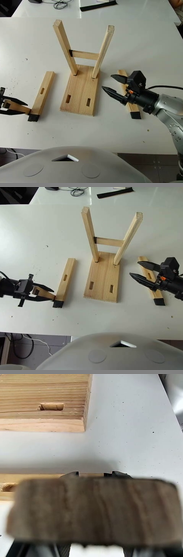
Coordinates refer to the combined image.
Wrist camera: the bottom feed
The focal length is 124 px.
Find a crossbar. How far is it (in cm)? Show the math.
Location: (96, 510)
Edge pixels: (94, 544), (96, 477)
Size in pixels = √((96 - 94)² + (544 - 477)²) = 67 px
Actual size ≈ 4.0 cm
Distance = focal length · actual size / size in pixels = 124 · 4.0 / 67 = 7.4 cm
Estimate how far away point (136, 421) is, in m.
0.20
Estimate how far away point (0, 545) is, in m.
0.14
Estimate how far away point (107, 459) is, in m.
0.17
